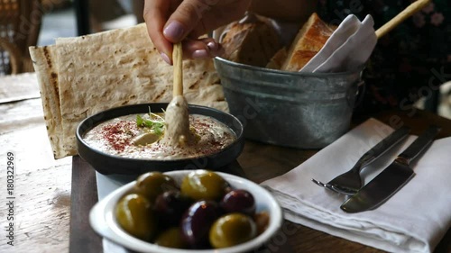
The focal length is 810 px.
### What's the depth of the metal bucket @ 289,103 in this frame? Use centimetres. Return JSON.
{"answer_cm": 100.3}

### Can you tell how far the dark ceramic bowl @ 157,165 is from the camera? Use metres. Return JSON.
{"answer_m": 0.826}

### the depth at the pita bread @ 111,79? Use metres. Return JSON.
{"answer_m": 1.033}

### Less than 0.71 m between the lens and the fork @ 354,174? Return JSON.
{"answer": false}

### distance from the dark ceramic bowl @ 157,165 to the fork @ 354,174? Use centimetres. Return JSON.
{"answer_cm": 23.8}

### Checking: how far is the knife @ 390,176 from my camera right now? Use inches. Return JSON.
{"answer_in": 36.1}

